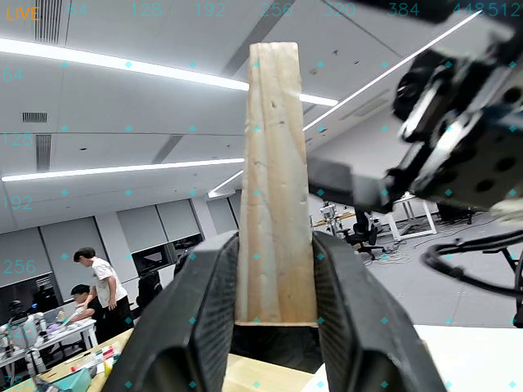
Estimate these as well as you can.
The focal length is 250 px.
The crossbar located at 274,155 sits 3.9 in from the camera.
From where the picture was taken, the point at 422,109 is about 5.8 in away.
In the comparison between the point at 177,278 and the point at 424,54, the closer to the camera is the point at 177,278.
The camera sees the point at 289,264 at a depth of 3.4 in.
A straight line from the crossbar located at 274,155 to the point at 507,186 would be 4.9 in long.
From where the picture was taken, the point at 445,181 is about 5.4 in away.
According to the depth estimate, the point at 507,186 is 5.0 in from the camera.
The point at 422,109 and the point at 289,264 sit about 5.2 in from each other.
